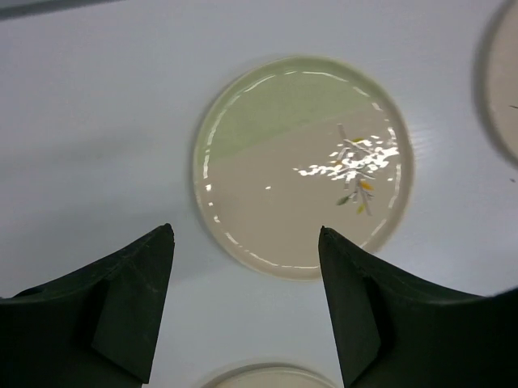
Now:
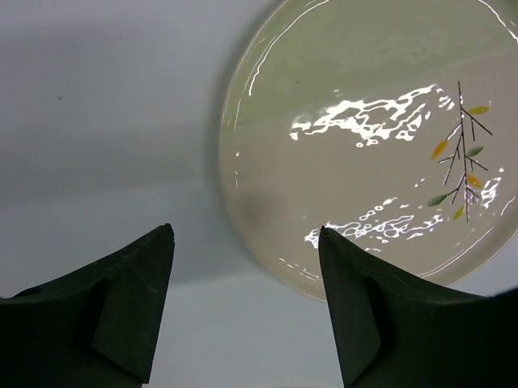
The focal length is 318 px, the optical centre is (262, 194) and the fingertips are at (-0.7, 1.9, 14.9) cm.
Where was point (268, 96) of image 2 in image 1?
[223, 144]
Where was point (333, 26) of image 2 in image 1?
[257, 101]
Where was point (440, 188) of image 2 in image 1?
[344, 192]
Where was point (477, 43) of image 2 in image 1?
[346, 102]
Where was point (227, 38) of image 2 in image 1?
[193, 115]
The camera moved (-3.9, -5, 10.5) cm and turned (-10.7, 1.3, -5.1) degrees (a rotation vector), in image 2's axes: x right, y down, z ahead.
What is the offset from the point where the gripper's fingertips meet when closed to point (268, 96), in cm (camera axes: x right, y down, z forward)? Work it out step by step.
In image 1: (223, 144)
Lens distortion: small
With the camera's turn undone = (223, 144) rotated by (10.7, -1.3, 5.1) degrees = (221, 77)
Parallax in x = 221 - 268 = -47 px
Pixels from centre = 221 - 262 = -41 px
Depth = (focal length · move right - pixels from centre · move ahead) / parallax = (318 · (-3.9) - (-41) · 10.5) / (-47) = (-1240.2 - (-430.5)) / (-47) = -809.7 / (-47) = 17.2 cm
Right of the camera = (x - centre x) · depth / focal length = (268 - 262) · 17.2 / 318 = 0.3 cm
Down from the camera = (y - centre y) · depth / focal length = (96 - 194) · 17.2 / 318 = -5.3 cm
From the fingertips = (right, down, depth) - fingertips = (0.3, -5.3, 17.2) - (-0.7, 1.9, 14.9) = (1.0, -7.2, 2.3) cm
Would closing now pinch that exact spot? no
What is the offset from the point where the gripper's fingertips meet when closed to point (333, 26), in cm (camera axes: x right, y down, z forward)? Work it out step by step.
In image 1: (257, 101)
Lens distortion: small
With the camera's turn undone = (257, 101) rotated by (10.7, -1.3, 5.1) degrees = (261, 32)
Parallax in x = 261 - 333 = -72 px
Pixels from centre = 261 - 262 = -1 px
Depth = (focal length · move right - pixels from centre · move ahead) / parallax = (318 · (-3.9) - (-1) · 10.5) / (-72) = (-1240.2 - (-10.5)) / (-72) = -1229.7 / (-72) = 17.1 cm
Right of the camera = (x - centre x) · depth / focal length = (333 - 262) · 17.1 / 318 = 3.8 cm
Down from the camera = (y - centre y) · depth / focal length = (26 - 194) · 17.1 / 318 = -9.0 cm
From the fingertips = (right, down, depth) - fingertips = (3.8, -9.0, 17.1) - (-0.7, 1.9, 14.9) = (4.5, -10.9, 2.2) cm
Would closing now pinch that exact spot? no
